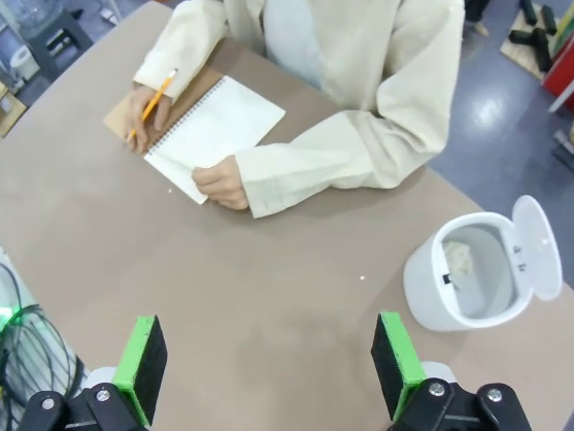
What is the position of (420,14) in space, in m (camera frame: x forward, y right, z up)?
(0.417, 0.171, 0.263)

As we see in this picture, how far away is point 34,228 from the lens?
1.886 feet

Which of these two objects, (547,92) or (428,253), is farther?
(547,92)

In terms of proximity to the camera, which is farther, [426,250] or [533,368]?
[533,368]

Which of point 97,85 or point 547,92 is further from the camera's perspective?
point 547,92

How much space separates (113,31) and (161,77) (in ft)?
0.977

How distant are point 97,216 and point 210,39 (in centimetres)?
36.9

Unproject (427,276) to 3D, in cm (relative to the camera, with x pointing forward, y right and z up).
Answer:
(41.5, 16.5, -7.1)

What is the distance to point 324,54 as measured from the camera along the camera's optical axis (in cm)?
56.6

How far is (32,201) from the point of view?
0.592 m

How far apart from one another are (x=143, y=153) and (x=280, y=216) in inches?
10.41

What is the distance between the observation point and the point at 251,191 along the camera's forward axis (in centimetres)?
50.6

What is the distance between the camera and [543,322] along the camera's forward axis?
1.581 feet

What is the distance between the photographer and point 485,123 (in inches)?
63.25

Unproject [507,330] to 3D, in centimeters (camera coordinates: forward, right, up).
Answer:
(48.3, 33.7, -17.3)

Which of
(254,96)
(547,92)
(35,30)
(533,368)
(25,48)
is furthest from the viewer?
(25,48)

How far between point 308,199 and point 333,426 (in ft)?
1.096

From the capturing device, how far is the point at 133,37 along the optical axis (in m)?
0.708

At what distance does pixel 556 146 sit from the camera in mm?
1555

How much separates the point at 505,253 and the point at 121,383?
1.475 feet

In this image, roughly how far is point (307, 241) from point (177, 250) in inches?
7.73

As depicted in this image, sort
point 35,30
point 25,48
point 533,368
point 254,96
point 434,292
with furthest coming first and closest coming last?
point 25,48 > point 35,30 > point 254,96 > point 533,368 > point 434,292

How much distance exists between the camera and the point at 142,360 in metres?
0.113
